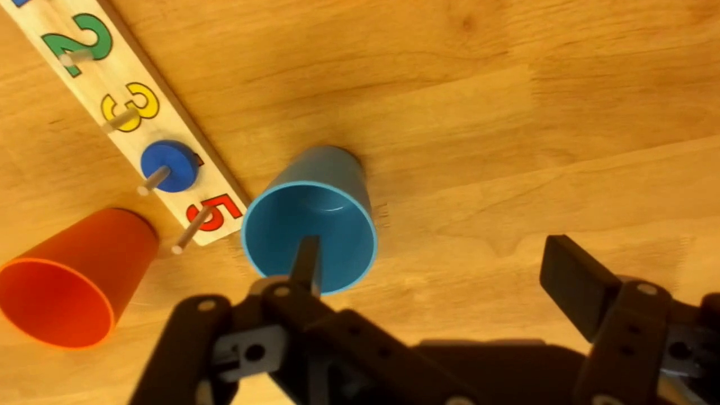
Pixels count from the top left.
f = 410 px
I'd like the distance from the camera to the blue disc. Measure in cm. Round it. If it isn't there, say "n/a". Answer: 28
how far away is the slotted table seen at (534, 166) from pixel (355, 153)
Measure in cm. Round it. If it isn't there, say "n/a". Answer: n/a
